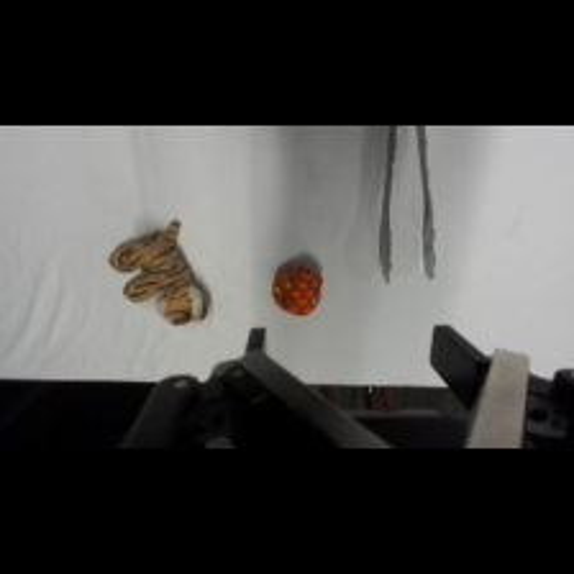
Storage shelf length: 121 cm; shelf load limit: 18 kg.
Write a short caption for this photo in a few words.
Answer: Striped toy, orange ball and tongs
I'm trying to figure out how much farther back the point at (311, 334) is than the ball at (295, 288). Any idea? Answer in a sentence.
Answer: How much farther the point at (311, 334) is than the ball at (295, 288) from the camera: 0.081 m.
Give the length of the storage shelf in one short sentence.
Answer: The storage shelf is 121 cm long.
What depth does the camera see the point at (498, 260) at? Answer in a sentence.
Answer: From the lens, the point at (498, 260) is about 0.417 m away.
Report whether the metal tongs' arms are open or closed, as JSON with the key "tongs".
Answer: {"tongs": "open"}
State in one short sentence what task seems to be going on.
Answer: A robot gripper seems to be getting ready to pick up or move items on a white surface.
